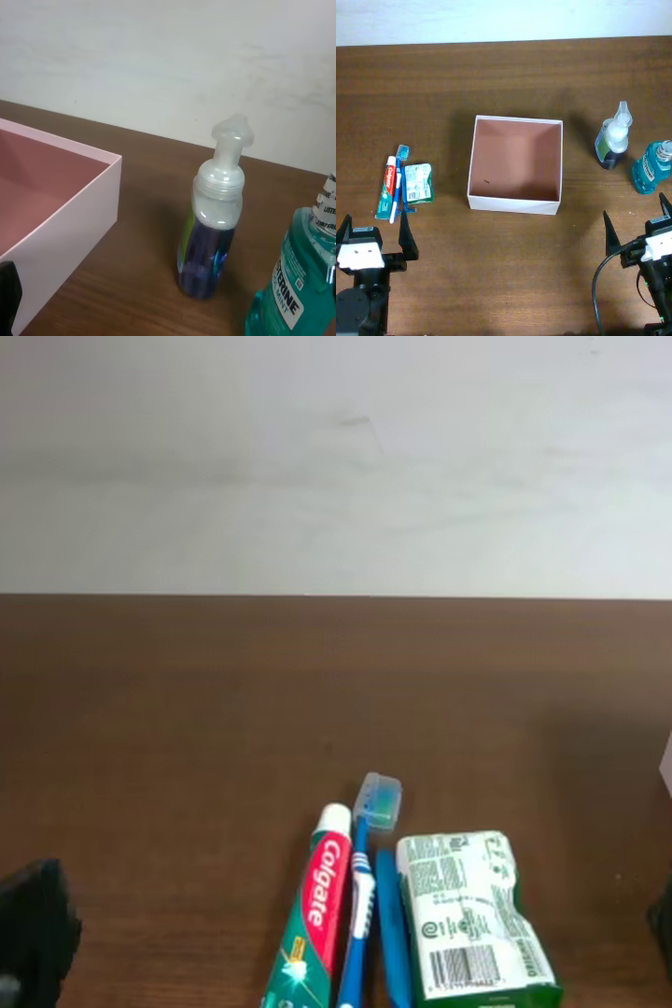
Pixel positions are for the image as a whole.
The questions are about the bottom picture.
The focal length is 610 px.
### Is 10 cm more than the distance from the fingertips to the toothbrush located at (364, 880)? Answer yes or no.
no

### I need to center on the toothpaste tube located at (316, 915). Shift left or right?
left

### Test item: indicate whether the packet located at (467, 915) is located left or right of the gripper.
right

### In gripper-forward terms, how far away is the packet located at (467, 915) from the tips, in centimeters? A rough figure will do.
11 cm

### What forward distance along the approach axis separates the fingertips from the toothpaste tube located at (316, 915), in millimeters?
123 mm

